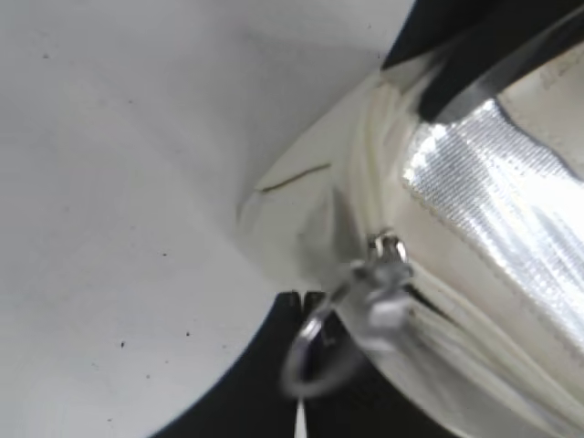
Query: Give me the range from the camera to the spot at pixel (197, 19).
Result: Roughly 24.5 cm from the viewpoint.
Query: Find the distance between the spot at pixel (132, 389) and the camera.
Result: I'd estimate 20.7 cm.
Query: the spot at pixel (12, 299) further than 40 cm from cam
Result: no
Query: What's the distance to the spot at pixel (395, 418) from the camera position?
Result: Roughly 6.6 cm.
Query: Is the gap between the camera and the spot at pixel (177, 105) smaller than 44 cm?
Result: yes
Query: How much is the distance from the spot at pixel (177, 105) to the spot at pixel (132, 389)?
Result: roughly 13.9 cm
